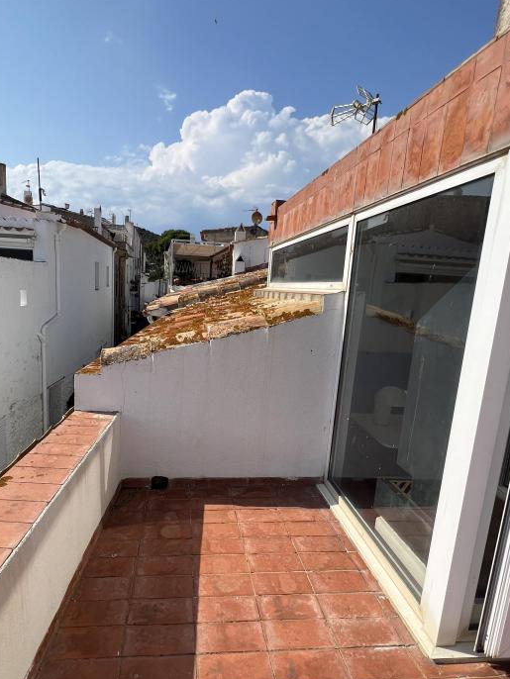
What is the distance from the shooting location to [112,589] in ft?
8.74

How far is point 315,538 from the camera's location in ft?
11.4

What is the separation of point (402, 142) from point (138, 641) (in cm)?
355

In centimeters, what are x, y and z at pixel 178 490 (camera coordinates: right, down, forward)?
(-76, 149, 406)

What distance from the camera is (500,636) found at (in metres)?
2.35

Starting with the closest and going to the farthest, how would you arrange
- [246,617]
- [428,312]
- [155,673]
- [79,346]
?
[155,673] < [246,617] < [428,312] < [79,346]

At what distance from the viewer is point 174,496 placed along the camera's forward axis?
3.94 m

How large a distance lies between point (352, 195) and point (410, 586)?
3081mm

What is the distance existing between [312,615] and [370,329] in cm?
226

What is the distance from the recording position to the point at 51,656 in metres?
2.12

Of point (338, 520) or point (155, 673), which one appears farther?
point (338, 520)

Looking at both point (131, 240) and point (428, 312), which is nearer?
point (428, 312)

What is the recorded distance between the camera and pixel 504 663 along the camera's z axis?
8.02 ft

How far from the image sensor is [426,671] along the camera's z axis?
91.2 inches

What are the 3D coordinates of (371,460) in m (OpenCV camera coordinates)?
(1.03, 1.10, 3.90)

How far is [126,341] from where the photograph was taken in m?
4.81

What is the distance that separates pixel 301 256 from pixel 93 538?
4336 mm

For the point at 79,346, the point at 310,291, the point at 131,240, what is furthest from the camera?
the point at 131,240

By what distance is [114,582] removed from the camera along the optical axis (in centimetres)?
273

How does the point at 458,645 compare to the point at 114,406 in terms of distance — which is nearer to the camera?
the point at 458,645

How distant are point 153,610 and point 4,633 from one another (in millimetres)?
1045

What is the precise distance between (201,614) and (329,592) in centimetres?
89

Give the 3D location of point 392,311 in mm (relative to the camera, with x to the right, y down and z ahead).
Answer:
(1082, -216, 3553)
